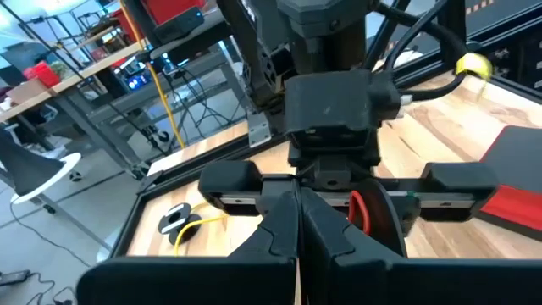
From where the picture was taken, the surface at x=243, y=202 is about 20.1 cm away.
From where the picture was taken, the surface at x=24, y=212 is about 303.7 cm away.
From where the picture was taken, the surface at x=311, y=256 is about 7.9 cm away.
